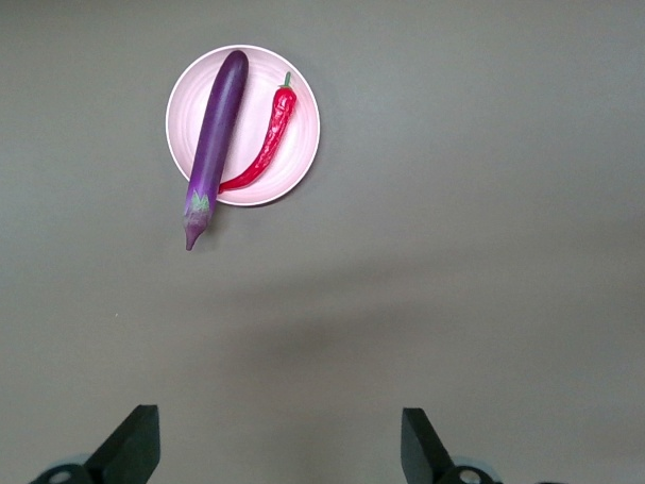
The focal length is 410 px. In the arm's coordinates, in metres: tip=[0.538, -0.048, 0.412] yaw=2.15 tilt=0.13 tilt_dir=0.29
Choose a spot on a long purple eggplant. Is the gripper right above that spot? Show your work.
Long purple eggplant: at (227, 87)
Going straight down, the gripper lands at: (311, 242)
Error right in the image ≈ -0.096 m
Error up in the image ≈ 0.197 m
Image right, in the arm's axes = (cos(yaw), sin(yaw)) = (cos(2.15), sin(2.15)) = (-0.547, 0.837)
Image up, in the arm's axes = (-sin(yaw), cos(yaw)) = (-0.837, -0.547)
Move = error right * image right + error up * image up = -0.096 * (-0.547, 0.837) + 0.197 * (-0.837, -0.547) = (-0.112, -0.188) m
New position = tip + move = (0.538, -0.048) + (-0.112, -0.188) = (0.426, -0.236) m
Length of the move = sqrt((-0.112)^2 + (-0.188)^2) = 0.219 m
Lined up (within 0.02 m)? 0.219 >= 0.02, so no
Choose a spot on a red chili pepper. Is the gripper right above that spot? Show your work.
Red chili pepper: at (285, 96)
Going straight down, the gripper lands at: (311, 242)
Error right in the image ≈ -0.029 m
Error up in the image ≈ 0.189 m
Image right, in the arm's axes = (cos(yaw), sin(yaw)) = (cos(2.15), sin(2.15)) = (-0.547, 0.837)
Image up, in the arm's axes = (-sin(yaw), cos(yaw)) = (-0.837, -0.547)
Move = error right * image right + error up * image up = -0.029 * (-0.547, 0.837) + 0.189 * (-0.837, -0.547) = (-0.142, -0.128) m
New position = tip + move = (0.538, -0.048) + (-0.142, -0.128) = (0.396, -0.176) m
Length of the move = sqrt((-0.142)^2 + (-0.128)^2) = 0.191 m
Lined up (within 0.02 m)? 0.191 >= 0.02, so no
